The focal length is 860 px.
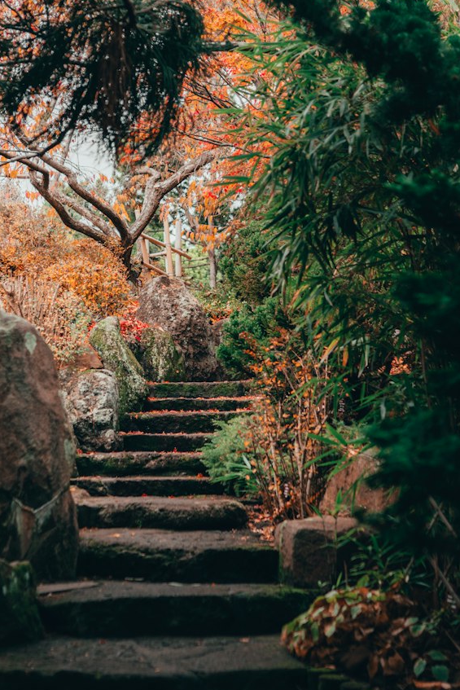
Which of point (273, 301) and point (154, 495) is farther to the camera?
point (273, 301)

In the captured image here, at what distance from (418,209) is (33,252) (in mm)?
10597

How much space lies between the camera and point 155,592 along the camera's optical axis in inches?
201

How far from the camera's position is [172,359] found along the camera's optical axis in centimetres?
1194

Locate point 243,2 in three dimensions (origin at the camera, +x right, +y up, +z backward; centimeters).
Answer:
(15, 382, -963)

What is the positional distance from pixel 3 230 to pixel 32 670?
1160 centimetres

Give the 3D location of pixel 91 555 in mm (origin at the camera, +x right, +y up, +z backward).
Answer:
(-921, -1396, -5720)

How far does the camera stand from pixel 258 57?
4.98 m

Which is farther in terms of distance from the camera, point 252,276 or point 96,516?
point 252,276

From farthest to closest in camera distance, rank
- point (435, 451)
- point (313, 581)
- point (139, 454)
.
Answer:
point (139, 454) > point (313, 581) > point (435, 451)

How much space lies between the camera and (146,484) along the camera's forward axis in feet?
24.0

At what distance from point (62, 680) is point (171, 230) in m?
20.7

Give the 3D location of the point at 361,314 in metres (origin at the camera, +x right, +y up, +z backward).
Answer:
(0.74, 0.17, -4.90)

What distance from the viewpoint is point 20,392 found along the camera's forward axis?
542cm

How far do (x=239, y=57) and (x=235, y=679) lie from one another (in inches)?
310

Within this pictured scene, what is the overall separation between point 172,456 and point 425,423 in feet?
18.0

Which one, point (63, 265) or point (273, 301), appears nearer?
point (273, 301)

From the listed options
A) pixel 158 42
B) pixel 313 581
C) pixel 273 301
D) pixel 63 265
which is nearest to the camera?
pixel 158 42

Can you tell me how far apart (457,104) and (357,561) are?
118 inches

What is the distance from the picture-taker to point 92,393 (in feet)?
27.7

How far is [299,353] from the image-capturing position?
24.5ft

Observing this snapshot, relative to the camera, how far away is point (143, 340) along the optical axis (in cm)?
1197

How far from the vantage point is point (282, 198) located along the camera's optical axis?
14.9 feet
